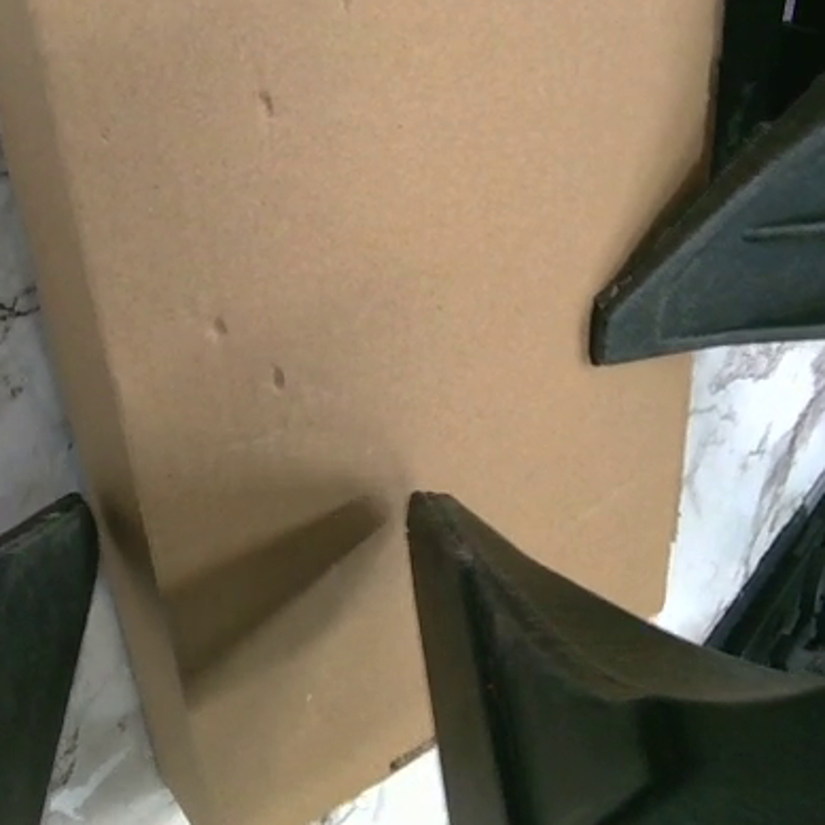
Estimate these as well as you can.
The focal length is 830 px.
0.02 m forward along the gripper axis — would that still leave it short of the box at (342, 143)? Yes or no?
Yes.
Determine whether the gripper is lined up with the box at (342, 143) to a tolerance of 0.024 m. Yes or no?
No.
